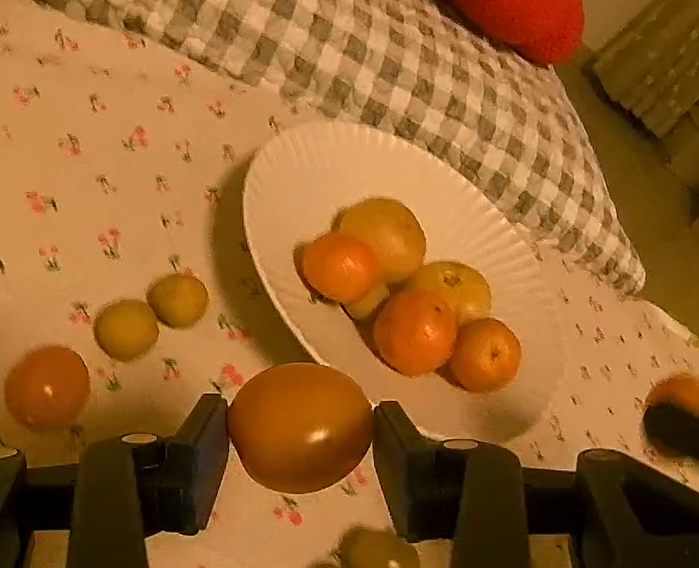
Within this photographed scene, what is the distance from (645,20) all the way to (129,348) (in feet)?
7.808

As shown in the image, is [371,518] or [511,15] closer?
[371,518]

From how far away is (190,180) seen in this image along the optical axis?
34.6 cm

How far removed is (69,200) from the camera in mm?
295

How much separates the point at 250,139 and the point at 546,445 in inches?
10.43

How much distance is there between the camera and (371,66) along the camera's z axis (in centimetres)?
43.6

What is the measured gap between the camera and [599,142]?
6.363 ft

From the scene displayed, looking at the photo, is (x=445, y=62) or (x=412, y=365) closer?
(x=412, y=365)

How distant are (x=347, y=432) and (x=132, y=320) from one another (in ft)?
0.476

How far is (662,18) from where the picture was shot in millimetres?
1984

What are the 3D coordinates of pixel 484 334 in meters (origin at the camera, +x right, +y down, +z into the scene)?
(0.068, 0.025, 0.318)

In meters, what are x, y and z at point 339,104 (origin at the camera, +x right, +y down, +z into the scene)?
(-0.006, -0.124, 0.437)

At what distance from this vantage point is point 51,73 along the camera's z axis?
32.7cm

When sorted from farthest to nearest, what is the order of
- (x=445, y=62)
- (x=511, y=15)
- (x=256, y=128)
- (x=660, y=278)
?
1. (x=660, y=278)
2. (x=511, y=15)
3. (x=445, y=62)
4. (x=256, y=128)

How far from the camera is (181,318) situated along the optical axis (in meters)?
0.279

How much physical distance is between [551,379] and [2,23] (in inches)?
15.32

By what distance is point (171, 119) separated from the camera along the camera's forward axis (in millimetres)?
358

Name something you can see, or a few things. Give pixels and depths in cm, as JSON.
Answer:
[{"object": "orange tomato", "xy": [300, 439], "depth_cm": 13.9}]
